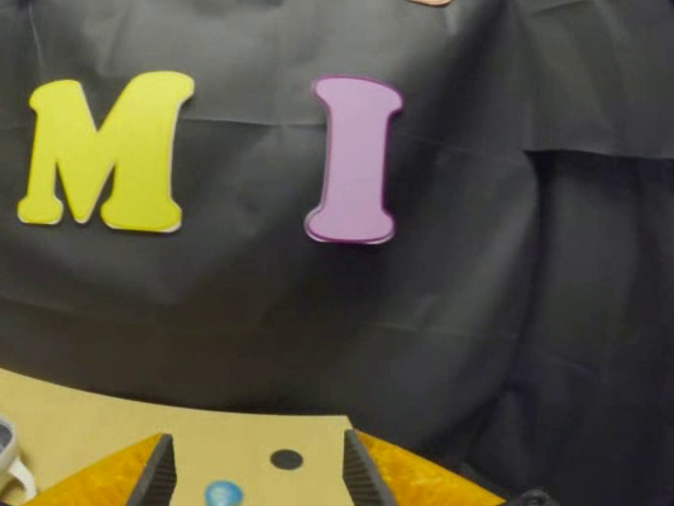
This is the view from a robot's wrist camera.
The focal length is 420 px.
Say whether the surface at <570, 290> sits closer to the lens than the surface at <158, 42> does. Yes or no? No
Which is closest to the camera between the surface at <182, 146> and the surface at <463, 43>? The surface at <182, 146>
For this image, determine the depth of the surface at <52, 256>. (Unit: centimeters) ~64.0 cm
Can you measure the surface at <52, 256> to the surface at <182, 146> in centimeters? ~34.0 cm
How far off is the surface at <367, 176> from whoever took this picture in centimeters? ~71.2 cm
What's the as-the-crow-flies distance from the surface at <158, 42> to the surface at <570, 290> in centimeters? ~99.7 cm
At what distance from the camera does the surface at <9, 58> appear in centimeters? ~62.6 cm
